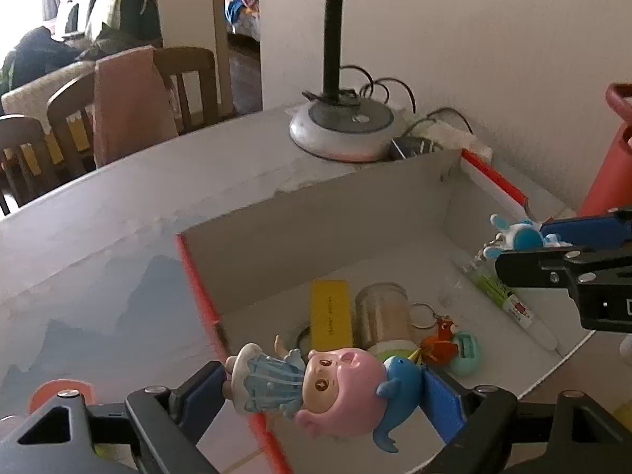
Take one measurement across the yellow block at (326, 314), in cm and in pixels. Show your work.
Physical size ≈ 3.0 cm
Endpoints: (309, 315), (352, 314)
Apparent size = √((352 - 309)² + (315 - 314)²) = 43 px
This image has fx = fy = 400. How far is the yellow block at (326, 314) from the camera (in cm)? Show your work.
Distance = focal length × physical size / apparent size = 400 × 3.0 / 43 = 27.9 cm
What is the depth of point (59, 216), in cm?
42.8
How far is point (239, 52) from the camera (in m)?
2.81
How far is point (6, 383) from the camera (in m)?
0.28
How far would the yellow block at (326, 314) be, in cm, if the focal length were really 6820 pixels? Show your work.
Distance = focal length × physical size / apparent size = 6820 × 3.0 / 43 = 475.8 cm
